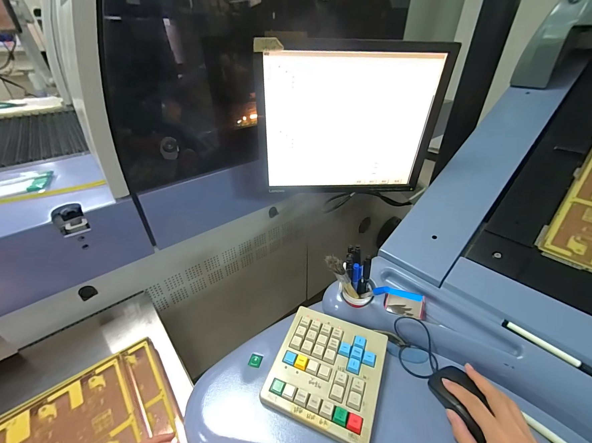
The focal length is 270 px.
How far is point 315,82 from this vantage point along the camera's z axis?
50.4cm

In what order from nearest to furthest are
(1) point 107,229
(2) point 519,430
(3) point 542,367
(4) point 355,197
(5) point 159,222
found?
1. (2) point 519,430
2. (3) point 542,367
3. (1) point 107,229
4. (5) point 159,222
5. (4) point 355,197

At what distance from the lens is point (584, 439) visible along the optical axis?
13.81 inches

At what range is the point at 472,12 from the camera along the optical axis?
92.0 centimetres

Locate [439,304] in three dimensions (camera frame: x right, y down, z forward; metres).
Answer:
(0.247, 0.143, 0.460)

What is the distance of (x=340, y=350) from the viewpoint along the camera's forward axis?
0.424 meters

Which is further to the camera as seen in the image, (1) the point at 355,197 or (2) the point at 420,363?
(1) the point at 355,197

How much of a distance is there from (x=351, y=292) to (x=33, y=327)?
704mm

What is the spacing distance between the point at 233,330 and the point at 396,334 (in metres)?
0.737

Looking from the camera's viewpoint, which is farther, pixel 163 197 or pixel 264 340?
pixel 163 197

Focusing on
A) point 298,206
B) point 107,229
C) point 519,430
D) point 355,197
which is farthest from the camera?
point 355,197

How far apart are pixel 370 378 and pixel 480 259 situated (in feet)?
0.943

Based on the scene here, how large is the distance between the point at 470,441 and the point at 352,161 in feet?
1.646

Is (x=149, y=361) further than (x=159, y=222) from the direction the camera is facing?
No

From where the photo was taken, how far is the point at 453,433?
0.352 m

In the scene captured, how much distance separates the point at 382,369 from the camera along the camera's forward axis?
40.4 cm

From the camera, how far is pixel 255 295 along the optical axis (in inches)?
42.22

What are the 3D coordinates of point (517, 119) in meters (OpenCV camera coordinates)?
(0.535, -0.248, 0.646)

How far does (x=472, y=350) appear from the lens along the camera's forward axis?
0.424m

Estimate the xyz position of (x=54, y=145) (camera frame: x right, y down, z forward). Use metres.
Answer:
(-0.755, -0.237, 0.834)

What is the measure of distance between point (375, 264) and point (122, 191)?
524 millimetres

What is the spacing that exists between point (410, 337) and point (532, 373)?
0.534ft

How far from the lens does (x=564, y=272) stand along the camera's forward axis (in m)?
0.430
